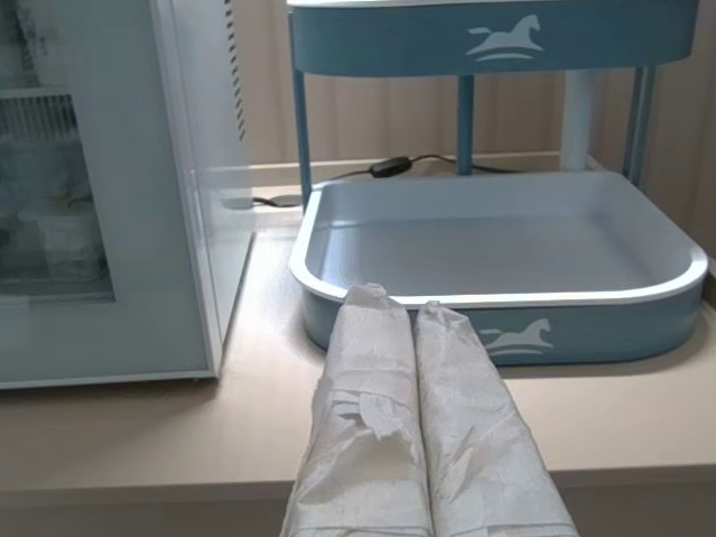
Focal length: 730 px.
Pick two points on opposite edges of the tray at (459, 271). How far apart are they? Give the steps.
Real size: about 32.9 cm
Endpoints: (295, 277), (707, 263)
Size in the image = sqrt((707 - 295)^2 + (277 - 263)^2) = 412 px
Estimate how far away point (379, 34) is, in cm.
54.5
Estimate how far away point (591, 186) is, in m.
0.82
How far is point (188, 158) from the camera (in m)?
0.48
